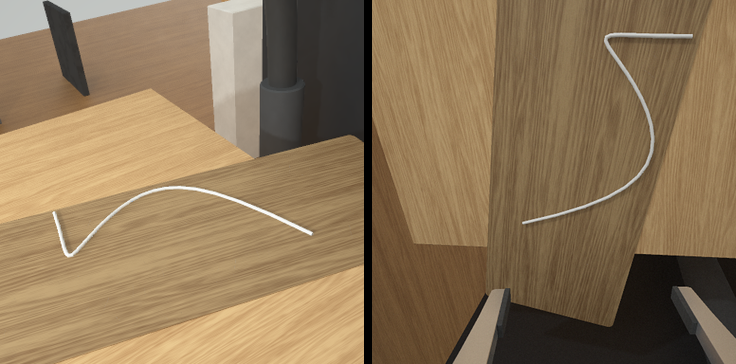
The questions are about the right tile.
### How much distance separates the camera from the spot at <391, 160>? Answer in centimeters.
49.2 centimeters

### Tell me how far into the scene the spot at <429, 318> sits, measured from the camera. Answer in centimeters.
181.0 centimeters

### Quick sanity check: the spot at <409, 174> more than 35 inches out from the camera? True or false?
False

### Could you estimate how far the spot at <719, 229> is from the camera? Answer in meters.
0.421 meters

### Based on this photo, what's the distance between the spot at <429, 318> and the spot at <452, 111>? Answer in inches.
70.1 inches

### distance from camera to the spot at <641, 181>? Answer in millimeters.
416 millimeters

